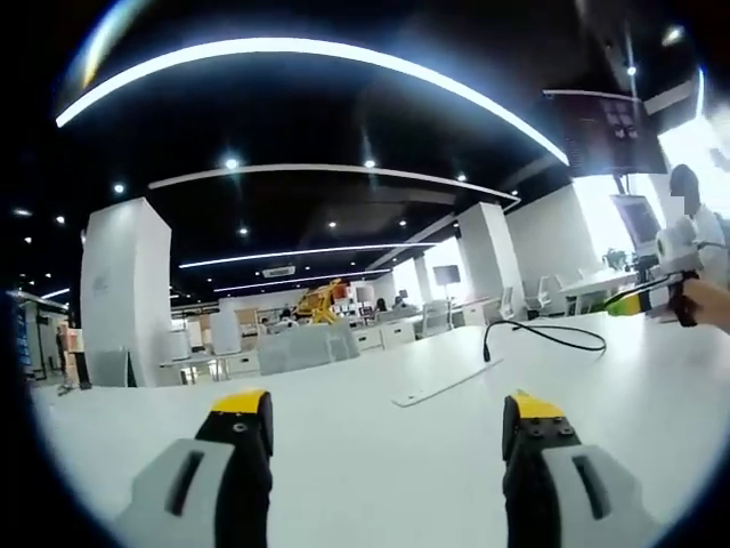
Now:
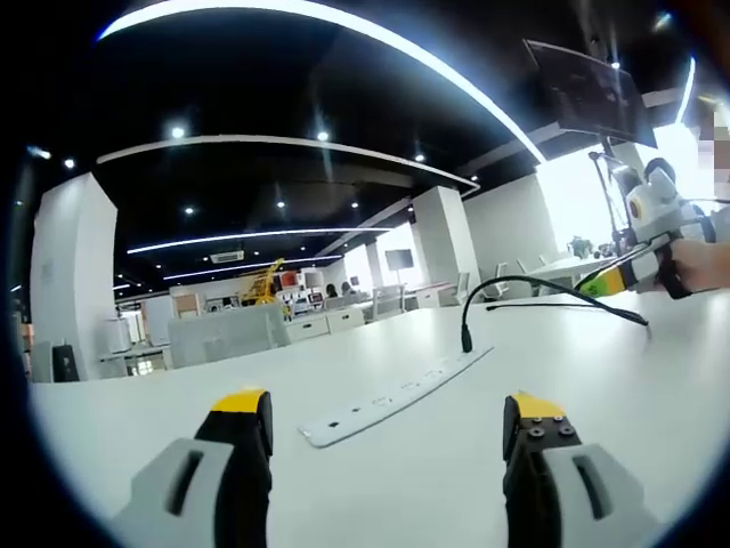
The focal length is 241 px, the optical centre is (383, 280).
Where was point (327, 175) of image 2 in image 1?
[374, 196]
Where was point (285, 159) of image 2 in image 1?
[335, 183]
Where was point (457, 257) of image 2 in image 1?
[501, 271]
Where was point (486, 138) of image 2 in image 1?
[522, 154]
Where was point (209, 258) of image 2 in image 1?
[260, 273]
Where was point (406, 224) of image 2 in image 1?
[452, 238]
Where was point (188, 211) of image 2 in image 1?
[242, 232]
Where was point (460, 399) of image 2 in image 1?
[473, 385]
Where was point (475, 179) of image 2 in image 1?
[515, 193]
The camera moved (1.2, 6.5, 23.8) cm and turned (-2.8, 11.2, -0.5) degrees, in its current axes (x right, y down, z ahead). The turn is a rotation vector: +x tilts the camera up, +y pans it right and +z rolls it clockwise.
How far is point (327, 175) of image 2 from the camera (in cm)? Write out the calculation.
Match in image 1: (374, 196)
Lens distortion: too large to triangulate
Depth by eye ≈ 351.4 cm
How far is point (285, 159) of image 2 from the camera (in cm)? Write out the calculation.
Match in image 1: (335, 183)
Lens distortion: too large to triangulate
Depth by eye ≈ 281.4 cm
